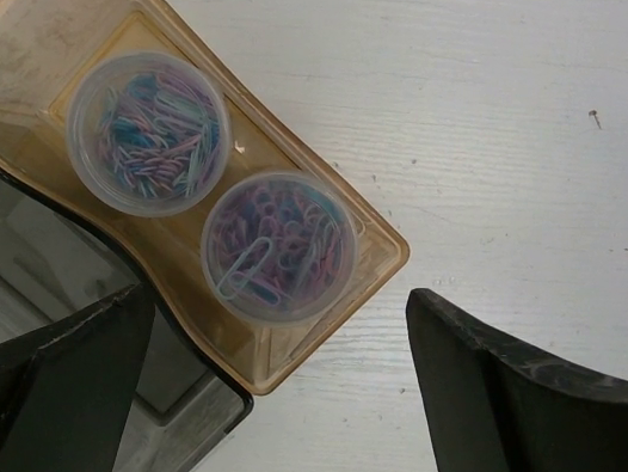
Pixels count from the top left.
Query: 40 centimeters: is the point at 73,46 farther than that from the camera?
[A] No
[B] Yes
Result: [A]
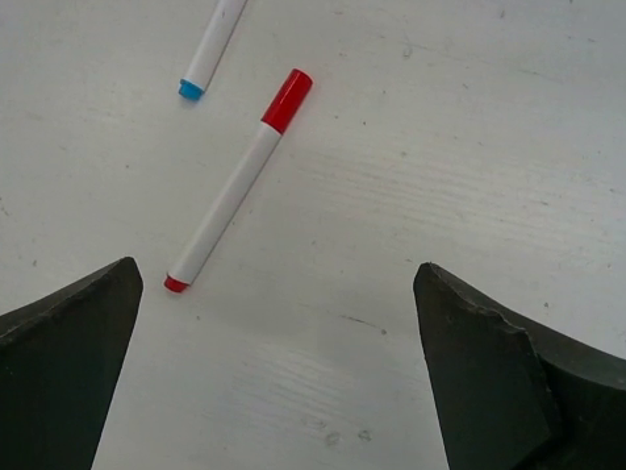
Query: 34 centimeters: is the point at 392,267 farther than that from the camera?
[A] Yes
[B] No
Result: [B]
